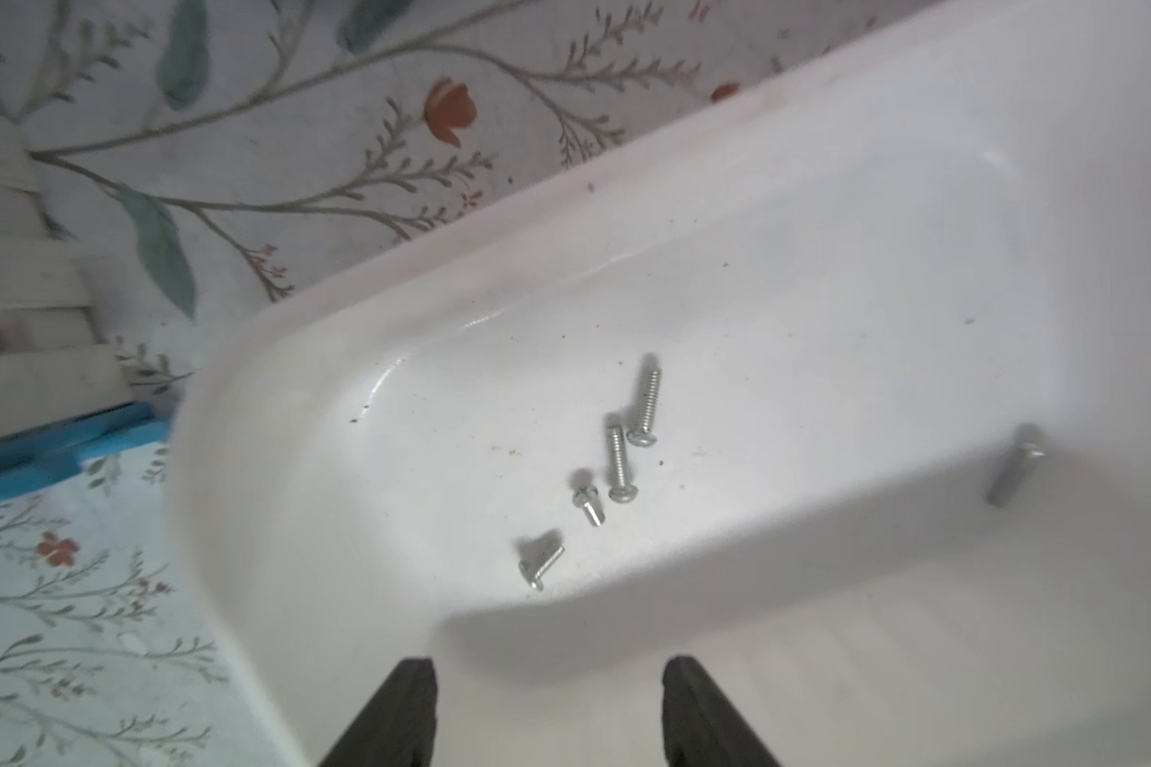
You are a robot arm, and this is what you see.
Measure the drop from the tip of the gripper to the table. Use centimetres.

~6.8 centimetres

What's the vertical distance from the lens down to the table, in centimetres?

~14.7 centimetres

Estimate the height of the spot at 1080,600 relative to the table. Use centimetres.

~1.6 centimetres

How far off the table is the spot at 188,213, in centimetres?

~0.0 centimetres

